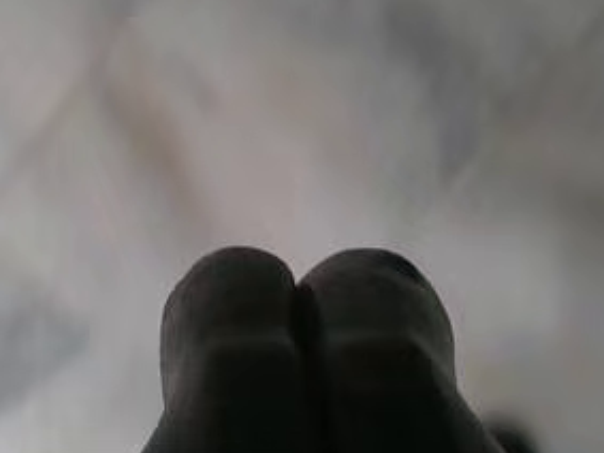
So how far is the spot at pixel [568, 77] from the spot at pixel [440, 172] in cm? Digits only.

10.7

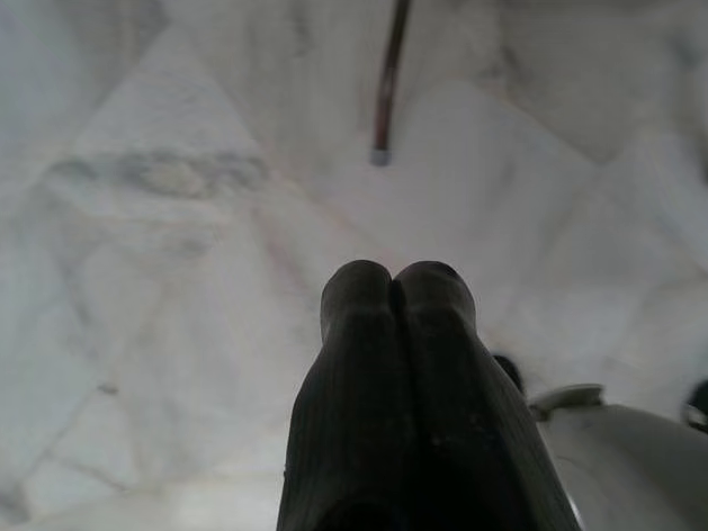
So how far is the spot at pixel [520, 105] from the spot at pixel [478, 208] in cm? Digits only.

16.0

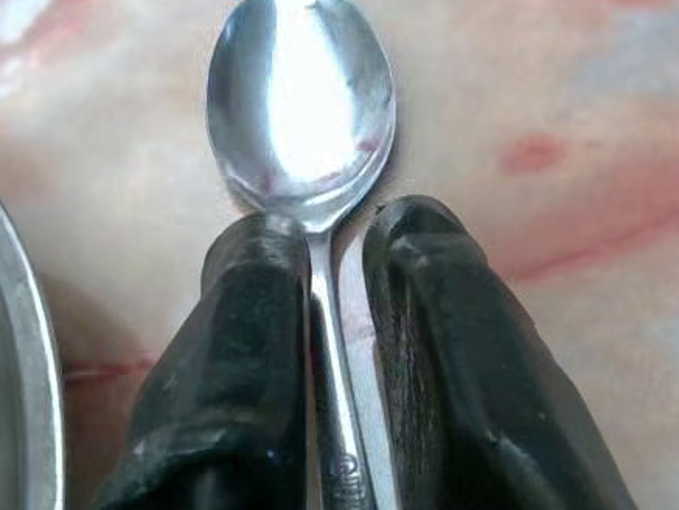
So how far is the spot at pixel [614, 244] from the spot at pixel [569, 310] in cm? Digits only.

1.6

